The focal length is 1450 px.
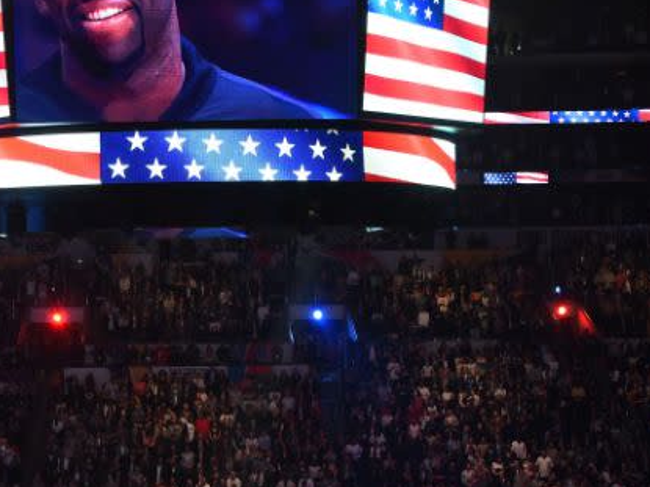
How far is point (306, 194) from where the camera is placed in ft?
70.5

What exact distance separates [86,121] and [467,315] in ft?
69.7

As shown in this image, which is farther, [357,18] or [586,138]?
[586,138]

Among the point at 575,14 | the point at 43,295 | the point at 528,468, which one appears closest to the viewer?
the point at 528,468

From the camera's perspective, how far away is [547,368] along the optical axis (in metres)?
38.8

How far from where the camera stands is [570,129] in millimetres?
47624

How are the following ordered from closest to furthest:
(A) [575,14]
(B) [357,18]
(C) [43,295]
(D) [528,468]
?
1. (B) [357,18]
2. (D) [528,468]
3. (C) [43,295]
4. (A) [575,14]

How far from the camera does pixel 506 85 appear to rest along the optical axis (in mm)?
46940

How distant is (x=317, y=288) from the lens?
41.7 meters

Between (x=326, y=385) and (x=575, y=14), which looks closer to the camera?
(x=326, y=385)

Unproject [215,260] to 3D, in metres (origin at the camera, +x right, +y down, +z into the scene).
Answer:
(-3.20, 0.50, 42.46)

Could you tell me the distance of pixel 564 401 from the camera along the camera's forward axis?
120 ft

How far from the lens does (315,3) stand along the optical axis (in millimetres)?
20928

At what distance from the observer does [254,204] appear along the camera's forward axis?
21.5 m

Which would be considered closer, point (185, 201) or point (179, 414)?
point (185, 201)

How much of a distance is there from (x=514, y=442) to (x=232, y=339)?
27.4 ft

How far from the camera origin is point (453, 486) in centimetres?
3412

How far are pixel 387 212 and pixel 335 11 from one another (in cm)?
331

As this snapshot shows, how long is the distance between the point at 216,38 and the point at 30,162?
3.30m

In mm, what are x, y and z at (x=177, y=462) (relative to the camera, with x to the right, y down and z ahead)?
(-3452, 5160, 34004)

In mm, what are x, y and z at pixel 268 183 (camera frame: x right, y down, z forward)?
(-815, -859, 21039)

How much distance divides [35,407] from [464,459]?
11.0 metres

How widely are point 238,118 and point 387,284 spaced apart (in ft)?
69.9
